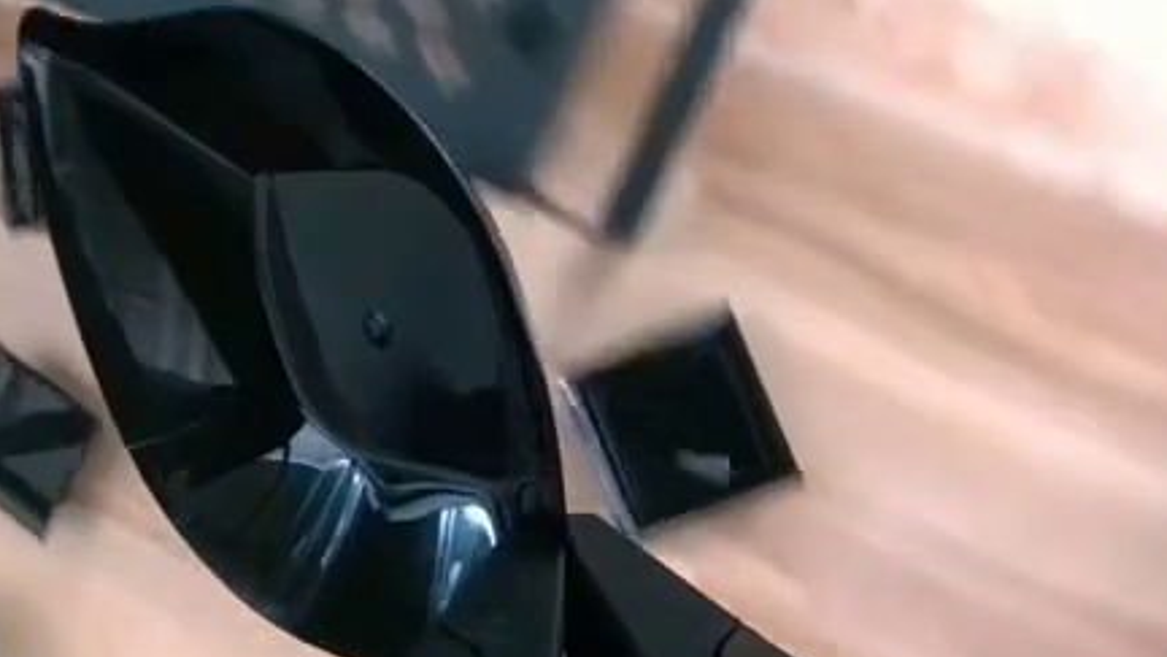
(1) How wide must the gripper open to fit around the small square glossy black plate at (671, 406), in mm? Number only.
Solution: 57
(2) Guess how far the small square glossy black plate at (671, 406) is from the lens. Give it in mm. Number only.
Solution: 298
